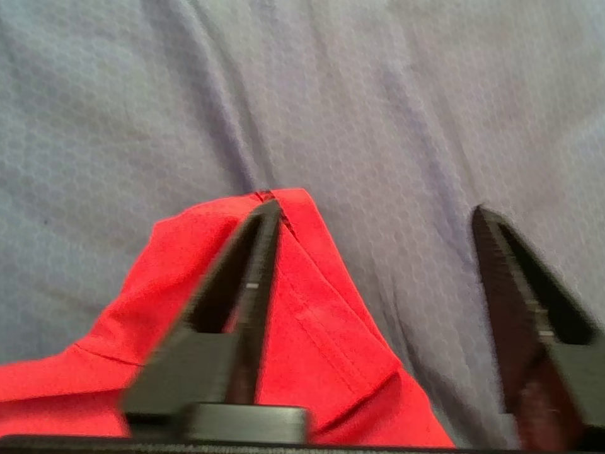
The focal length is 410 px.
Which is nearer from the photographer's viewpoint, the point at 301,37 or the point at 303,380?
the point at 303,380

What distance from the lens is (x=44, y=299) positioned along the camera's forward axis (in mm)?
197

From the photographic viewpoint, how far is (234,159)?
0.223m

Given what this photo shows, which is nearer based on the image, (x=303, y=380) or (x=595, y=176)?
(x=303, y=380)

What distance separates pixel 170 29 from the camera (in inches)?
10.36

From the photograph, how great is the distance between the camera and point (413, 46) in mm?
265

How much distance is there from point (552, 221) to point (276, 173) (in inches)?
6.22

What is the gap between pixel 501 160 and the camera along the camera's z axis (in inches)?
9.15

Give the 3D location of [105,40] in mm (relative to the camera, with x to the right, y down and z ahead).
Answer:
(-120, -115, 260)

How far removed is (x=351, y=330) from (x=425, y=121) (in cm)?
13.7

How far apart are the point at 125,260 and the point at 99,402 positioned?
66mm

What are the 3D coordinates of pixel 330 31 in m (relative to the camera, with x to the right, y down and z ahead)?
(0.019, -0.129, 0.266)

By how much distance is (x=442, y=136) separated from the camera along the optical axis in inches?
9.29

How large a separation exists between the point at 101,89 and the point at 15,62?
5.6 cm

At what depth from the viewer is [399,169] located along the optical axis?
0.735ft

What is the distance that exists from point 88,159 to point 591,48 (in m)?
0.339

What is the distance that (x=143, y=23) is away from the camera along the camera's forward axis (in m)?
0.265

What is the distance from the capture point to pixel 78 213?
8.45 inches

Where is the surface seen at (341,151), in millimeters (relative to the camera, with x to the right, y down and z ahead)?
(23, -42, 227)

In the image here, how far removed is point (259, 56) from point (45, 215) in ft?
0.486
